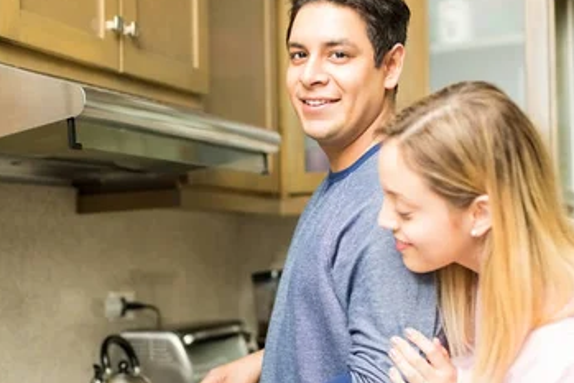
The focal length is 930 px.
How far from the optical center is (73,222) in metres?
2.33

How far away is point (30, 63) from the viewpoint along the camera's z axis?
1653mm

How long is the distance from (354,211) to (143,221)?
141cm

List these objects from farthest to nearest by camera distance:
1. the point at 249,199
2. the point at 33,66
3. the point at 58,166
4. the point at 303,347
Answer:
1. the point at 249,199
2. the point at 58,166
3. the point at 33,66
4. the point at 303,347

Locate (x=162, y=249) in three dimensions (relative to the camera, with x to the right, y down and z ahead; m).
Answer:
(-0.37, 0.17, 2.73)

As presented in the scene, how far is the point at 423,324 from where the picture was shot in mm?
1249

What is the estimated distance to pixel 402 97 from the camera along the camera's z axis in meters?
2.61

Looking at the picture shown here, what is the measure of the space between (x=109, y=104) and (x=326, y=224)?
471 millimetres

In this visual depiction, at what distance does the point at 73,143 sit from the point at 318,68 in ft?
1.47

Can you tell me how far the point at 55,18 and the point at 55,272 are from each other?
0.77 meters

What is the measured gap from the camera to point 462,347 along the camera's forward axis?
4.08ft

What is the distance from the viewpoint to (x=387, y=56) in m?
1.44

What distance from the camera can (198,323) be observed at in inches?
104

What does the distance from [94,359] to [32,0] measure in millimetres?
1080

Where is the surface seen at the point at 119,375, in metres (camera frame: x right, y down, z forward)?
(-0.38, 0.42, 2.08)

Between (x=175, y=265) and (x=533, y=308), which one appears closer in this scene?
(x=533, y=308)

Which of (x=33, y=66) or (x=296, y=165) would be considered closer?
(x=33, y=66)

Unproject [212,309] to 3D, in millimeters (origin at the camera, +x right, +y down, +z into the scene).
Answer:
(-242, 387, 3010)

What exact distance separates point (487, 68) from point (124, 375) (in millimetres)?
1282

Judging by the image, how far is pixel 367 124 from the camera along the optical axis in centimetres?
143

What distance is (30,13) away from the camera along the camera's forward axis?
163 cm

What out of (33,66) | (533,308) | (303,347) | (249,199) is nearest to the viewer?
(533,308)

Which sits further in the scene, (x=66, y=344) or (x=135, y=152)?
(x=66, y=344)
